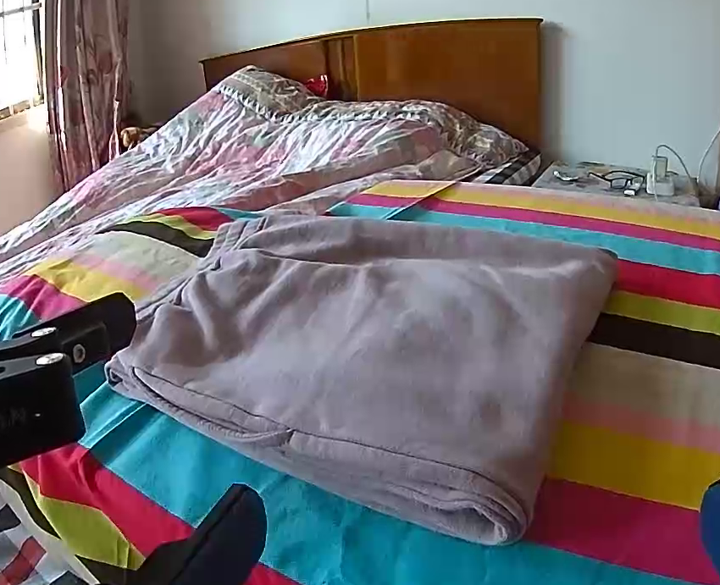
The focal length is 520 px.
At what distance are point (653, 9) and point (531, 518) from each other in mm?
1673

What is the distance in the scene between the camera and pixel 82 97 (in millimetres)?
1993

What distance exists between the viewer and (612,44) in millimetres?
1405

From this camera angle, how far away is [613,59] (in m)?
1.422

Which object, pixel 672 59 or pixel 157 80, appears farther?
pixel 157 80

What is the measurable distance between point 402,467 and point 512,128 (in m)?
1.650

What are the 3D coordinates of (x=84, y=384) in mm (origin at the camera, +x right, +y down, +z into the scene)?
(-237, 69, 394)

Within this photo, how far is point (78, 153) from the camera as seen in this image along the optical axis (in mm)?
2081

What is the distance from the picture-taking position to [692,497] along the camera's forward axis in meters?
0.211

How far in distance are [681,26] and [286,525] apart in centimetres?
171.0

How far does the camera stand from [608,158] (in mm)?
1573

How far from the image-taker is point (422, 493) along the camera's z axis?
0.222m

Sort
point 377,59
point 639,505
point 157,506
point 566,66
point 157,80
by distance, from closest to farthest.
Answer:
point 639,505
point 157,506
point 566,66
point 377,59
point 157,80

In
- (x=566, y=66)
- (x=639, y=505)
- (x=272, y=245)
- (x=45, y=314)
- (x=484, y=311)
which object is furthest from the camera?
(x=566, y=66)

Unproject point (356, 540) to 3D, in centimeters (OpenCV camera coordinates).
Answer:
(-0.6, 11.9, 23.5)

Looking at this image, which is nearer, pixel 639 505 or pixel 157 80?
pixel 639 505

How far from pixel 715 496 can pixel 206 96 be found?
2.106 meters

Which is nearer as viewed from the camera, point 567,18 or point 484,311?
point 484,311

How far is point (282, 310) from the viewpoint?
360 millimetres

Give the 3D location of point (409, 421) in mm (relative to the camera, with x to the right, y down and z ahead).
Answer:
(23, 62, 246)

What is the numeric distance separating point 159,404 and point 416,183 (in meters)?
0.521

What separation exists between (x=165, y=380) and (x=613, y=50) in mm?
1648

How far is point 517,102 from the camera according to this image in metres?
1.621
